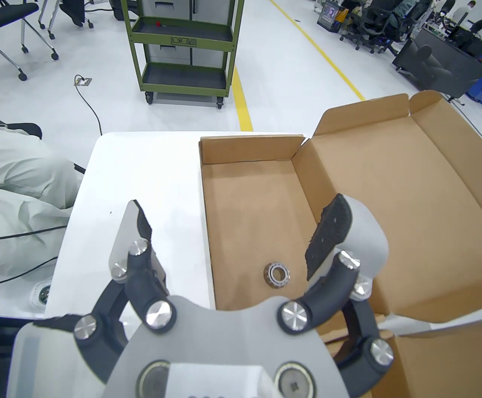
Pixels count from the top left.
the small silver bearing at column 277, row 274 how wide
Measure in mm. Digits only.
39
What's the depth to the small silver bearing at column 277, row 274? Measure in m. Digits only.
0.274
